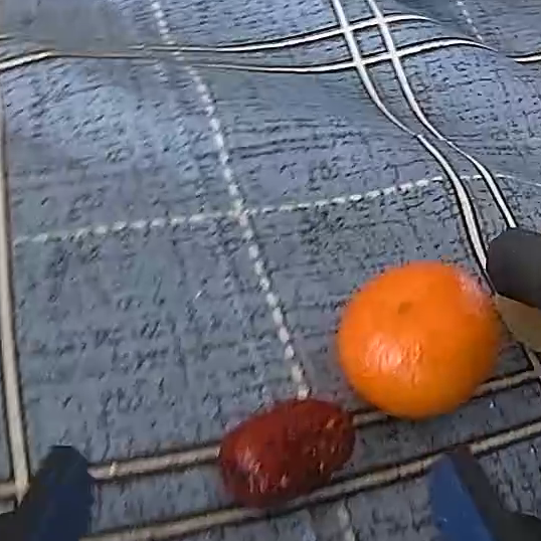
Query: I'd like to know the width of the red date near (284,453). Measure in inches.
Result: 0.8 in
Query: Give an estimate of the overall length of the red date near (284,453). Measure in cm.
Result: 3.1 cm
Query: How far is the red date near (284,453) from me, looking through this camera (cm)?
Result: 12.5 cm
